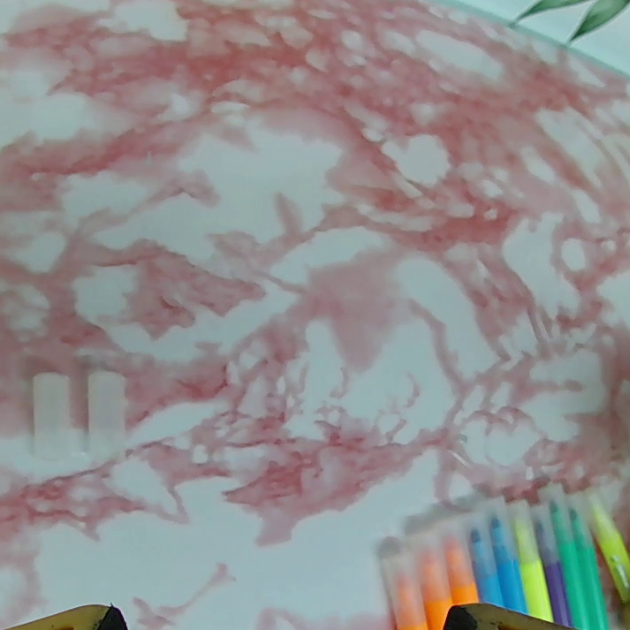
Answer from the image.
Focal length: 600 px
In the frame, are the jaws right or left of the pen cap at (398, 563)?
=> left
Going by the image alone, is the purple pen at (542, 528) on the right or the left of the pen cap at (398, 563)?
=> right
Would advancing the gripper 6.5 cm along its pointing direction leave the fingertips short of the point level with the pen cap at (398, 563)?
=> yes
